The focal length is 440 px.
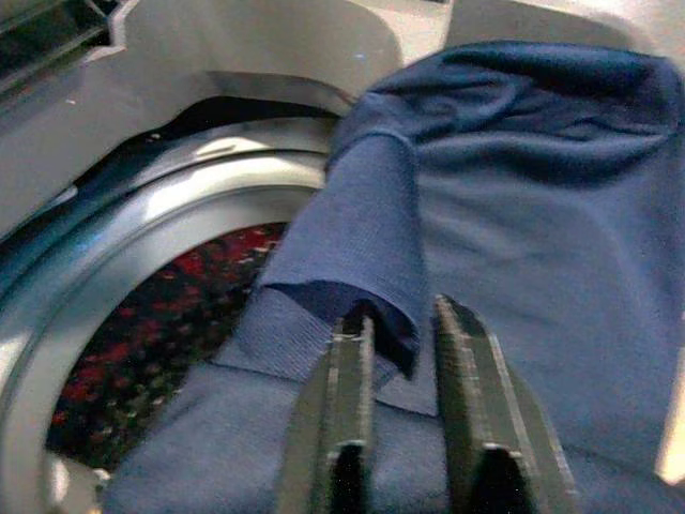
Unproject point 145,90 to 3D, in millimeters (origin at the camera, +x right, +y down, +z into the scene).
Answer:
(-161, -132, 345)

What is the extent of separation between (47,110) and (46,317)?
16.5cm

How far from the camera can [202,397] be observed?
4.10 inches

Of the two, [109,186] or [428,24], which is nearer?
[428,24]

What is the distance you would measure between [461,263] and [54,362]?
14.33 inches

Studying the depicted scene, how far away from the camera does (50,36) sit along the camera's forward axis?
0.993ft

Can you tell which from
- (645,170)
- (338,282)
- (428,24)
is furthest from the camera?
(428,24)

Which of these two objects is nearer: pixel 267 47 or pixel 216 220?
pixel 267 47

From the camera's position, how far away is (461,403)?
7.7 cm

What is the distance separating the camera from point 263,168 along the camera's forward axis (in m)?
0.405

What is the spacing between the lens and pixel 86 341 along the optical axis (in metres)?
0.385

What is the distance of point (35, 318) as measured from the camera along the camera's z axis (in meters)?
0.347

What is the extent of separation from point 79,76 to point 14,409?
0.834 feet

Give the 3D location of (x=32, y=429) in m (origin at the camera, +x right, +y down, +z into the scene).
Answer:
(-0.249, 0.138, 0.343)

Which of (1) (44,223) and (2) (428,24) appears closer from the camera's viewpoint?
(2) (428,24)

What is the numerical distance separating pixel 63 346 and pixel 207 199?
17.6 cm

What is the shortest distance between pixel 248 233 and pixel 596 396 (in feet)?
1.245

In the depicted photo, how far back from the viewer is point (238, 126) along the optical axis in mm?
399

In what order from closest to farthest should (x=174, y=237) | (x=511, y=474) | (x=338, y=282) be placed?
(x=511, y=474)
(x=338, y=282)
(x=174, y=237)

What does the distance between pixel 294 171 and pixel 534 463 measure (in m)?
0.362

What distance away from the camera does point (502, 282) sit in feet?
0.465

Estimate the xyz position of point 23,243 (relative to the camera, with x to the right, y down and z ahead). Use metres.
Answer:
(-0.252, -0.010, 0.336)

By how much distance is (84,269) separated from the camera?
374 mm
